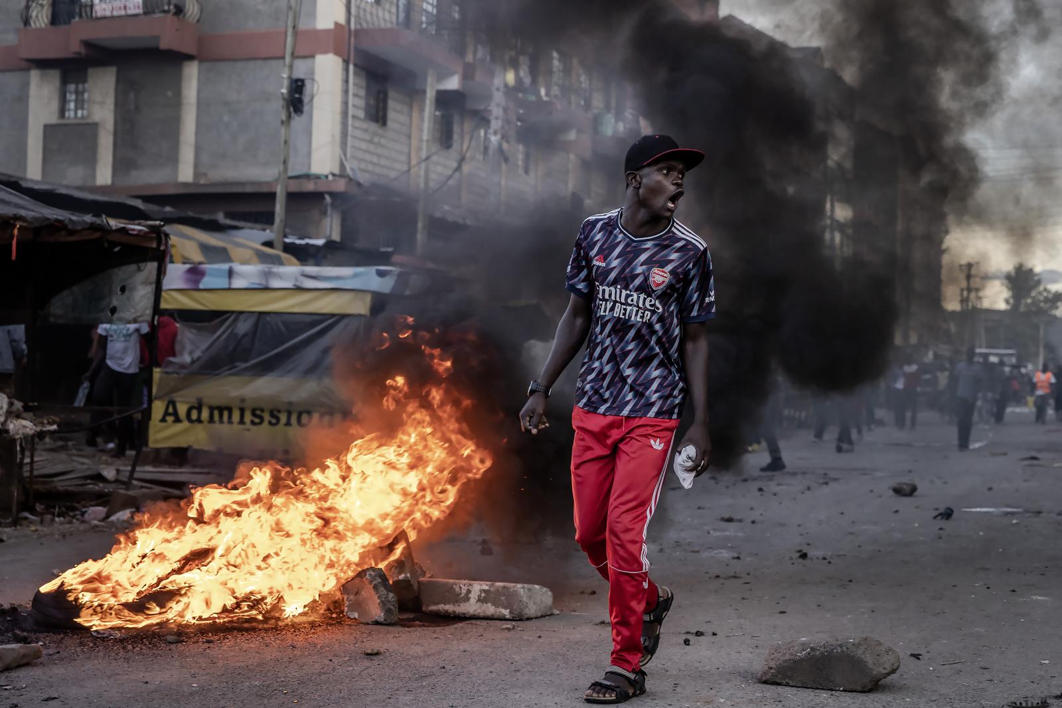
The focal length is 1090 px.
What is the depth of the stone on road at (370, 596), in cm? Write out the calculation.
Endpoints: (371, 567), (371, 624)
True size ≈ 25.8 cm
Size in pixels = 624 − 567 = 57 px
Distance from the camera = focal length × true size / size in pixels = 1090 × 25.8 / 57 = 493.4 cm
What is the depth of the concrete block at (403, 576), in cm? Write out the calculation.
Endpoints: (391, 540), (420, 610)
True size ≈ 35.8 cm
Size in pixels = √((420 − 391)² + (610 − 540)²) = 76 px
Distance from the camera = focal length × true size / size in pixels = 1090 × 35.8 / 76 = 513.4 cm
